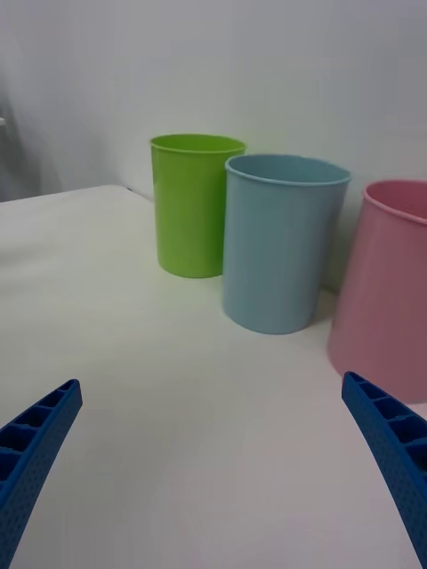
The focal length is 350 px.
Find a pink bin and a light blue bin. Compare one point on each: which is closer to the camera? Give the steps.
Pink bin: at (380, 323), depth ≈ 37.6 cm
Light blue bin: at (279, 228), depth ≈ 42.1 cm
Depths: 37.6 < 42.1
Closer: pink bin
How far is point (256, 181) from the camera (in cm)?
40.1
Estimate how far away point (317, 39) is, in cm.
48.8
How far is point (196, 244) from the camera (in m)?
0.60
